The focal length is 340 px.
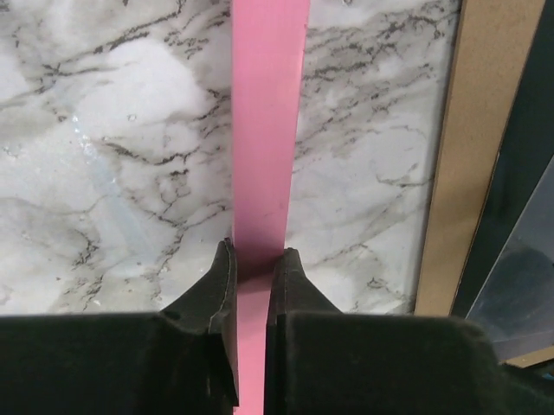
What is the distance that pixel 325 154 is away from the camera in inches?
5.52

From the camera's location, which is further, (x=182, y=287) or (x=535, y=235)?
(x=535, y=235)

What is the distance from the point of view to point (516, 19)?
4.75 inches

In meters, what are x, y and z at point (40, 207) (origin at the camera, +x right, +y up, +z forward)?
(-0.088, 0.001, 0.124)

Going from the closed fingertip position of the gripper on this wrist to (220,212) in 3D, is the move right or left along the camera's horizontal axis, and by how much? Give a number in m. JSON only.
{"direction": "left", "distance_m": 0.019}

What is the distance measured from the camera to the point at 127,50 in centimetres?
10.2

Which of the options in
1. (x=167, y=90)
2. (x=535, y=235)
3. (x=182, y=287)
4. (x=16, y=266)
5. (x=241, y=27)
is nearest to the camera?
(x=241, y=27)

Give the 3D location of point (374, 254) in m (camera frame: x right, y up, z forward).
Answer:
(0.052, -0.023, 0.185)

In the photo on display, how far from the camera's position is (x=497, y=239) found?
188 millimetres

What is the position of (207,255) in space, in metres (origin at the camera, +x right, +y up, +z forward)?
(-0.033, -0.020, 0.157)

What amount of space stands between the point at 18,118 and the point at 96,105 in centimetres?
2.4

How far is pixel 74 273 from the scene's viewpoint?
0.476ft

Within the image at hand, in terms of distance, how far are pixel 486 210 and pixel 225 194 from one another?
133 mm

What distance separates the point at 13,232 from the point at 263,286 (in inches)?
3.85

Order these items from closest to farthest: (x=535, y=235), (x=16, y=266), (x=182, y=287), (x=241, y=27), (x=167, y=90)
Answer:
(x=241, y=27) → (x=167, y=90) → (x=16, y=266) → (x=182, y=287) → (x=535, y=235)

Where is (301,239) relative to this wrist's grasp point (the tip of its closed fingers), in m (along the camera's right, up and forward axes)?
(0.017, 0.005, 0.016)

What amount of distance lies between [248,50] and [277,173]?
3.9cm

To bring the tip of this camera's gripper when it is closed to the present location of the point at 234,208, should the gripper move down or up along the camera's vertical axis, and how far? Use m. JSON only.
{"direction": "up", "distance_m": 0.020}

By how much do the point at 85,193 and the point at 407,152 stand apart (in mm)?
133

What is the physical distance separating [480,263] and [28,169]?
0.22 meters

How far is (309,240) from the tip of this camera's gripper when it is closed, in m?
0.03

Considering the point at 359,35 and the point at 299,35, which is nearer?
the point at 299,35

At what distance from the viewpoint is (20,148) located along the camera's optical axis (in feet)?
0.36

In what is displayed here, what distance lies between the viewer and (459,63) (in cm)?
12.5

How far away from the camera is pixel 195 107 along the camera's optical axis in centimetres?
11.7

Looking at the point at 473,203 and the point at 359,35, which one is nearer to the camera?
the point at 359,35

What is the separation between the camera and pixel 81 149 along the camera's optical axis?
4.55 inches
